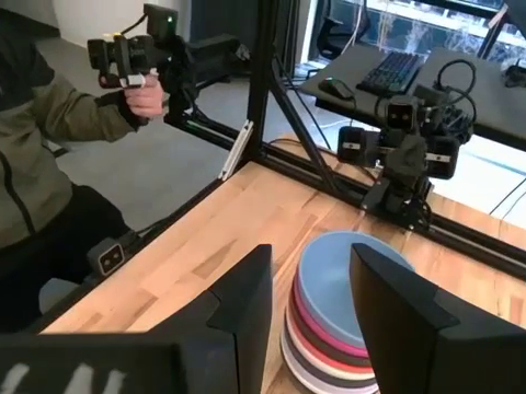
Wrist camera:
For alignment with the light blue bowl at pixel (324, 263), how should the TCP move sideways and vertically in the tool frame?
[a] 2 inches right, then 6 inches up
[b] 2 inches left, then 6 inches up
[c] 2 inches right, then 6 inches down
[d] 2 inches left, then 6 inches down
Answer: c
How far is the light blue bowl from where the picture was taken?
[a] 17 inches
[b] 10 inches
Answer: a
